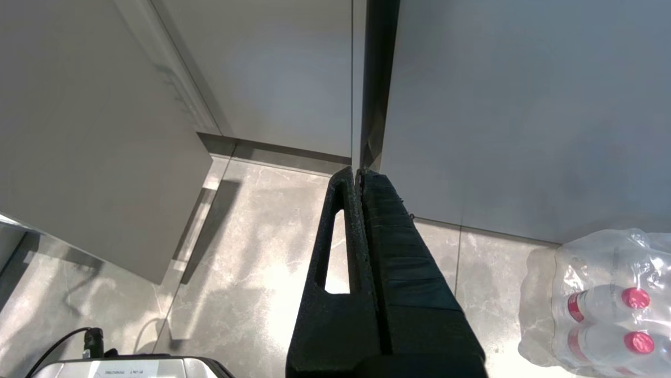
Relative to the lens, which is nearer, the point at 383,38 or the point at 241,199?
the point at 383,38

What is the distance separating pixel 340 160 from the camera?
87.1cm

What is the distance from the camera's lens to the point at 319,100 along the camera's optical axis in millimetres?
651

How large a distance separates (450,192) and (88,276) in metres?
0.799

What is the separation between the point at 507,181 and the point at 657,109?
22.2 cm

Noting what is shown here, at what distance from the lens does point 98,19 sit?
45.2cm

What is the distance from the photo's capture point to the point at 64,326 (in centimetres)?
75.1

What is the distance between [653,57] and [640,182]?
240 mm

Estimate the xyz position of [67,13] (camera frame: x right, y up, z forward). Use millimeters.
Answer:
(-309, 202, 409)

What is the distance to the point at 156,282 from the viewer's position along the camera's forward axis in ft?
2.228

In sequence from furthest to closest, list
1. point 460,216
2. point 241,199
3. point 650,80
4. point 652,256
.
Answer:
point 241,199, point 460,216, point 652,256, point 650,80

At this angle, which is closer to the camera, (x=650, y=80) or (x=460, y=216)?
(x=650, y=80)

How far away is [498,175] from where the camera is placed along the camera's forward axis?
593mm

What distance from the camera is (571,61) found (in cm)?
38.6

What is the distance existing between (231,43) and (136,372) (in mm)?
501

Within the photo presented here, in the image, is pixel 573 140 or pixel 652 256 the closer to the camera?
pixel 573 140

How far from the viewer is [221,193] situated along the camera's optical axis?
87.1 cm

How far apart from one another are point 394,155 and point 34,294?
839 mm

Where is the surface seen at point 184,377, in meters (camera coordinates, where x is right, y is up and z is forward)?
(-0.205, -0.255, 0.480)

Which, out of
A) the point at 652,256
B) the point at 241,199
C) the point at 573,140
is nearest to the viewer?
the point at 573,140

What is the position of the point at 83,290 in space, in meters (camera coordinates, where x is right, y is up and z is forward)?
(-0.558, -0.223, 0.781)

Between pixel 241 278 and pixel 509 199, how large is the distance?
0.558 metres

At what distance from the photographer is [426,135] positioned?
1.798 ft
